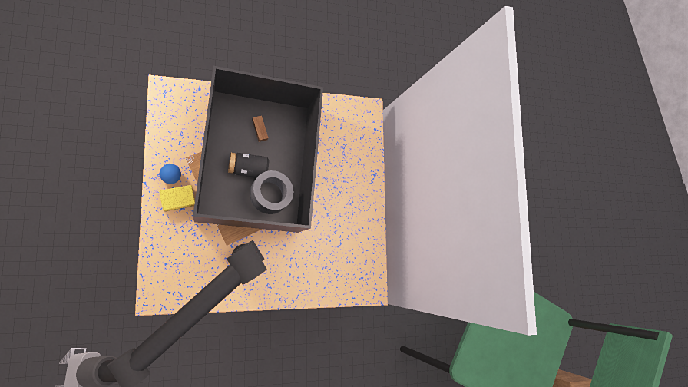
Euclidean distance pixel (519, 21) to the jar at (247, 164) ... 1.97 m
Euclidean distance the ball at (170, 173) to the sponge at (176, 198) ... 0.07 m
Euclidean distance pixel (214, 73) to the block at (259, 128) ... 0.22 m
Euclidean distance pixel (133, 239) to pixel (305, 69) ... 1.05 m
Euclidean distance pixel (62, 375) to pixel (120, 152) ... 0.85 m
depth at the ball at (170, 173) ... 1.22 m
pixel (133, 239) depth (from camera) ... 1.77 m
